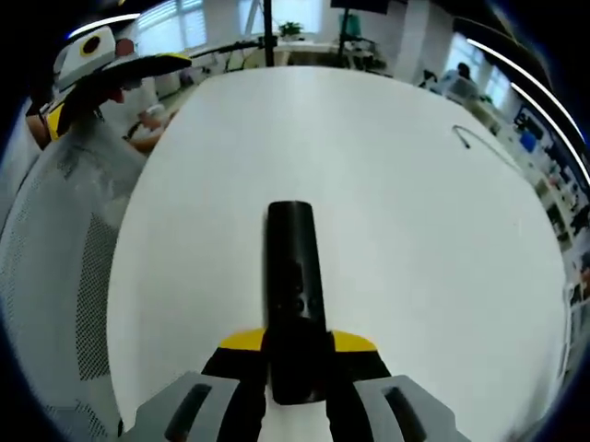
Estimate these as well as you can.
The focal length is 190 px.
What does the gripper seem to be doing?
It seems to be picking up or putting down a long black object on the white table.
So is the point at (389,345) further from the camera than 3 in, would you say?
yes
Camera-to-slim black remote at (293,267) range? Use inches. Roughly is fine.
about 5 in
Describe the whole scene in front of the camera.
A wide-angle view looks across a white tabletop in a bright indoor room that resembles an office or lab. A gripper with yellow-tipped fingers is at the bottom, around a long black object, and another gripper-like device is at the upper left. Windows, a green plant and cluttered work areas are visible in the background.
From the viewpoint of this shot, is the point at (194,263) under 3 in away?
no
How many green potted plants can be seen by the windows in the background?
One
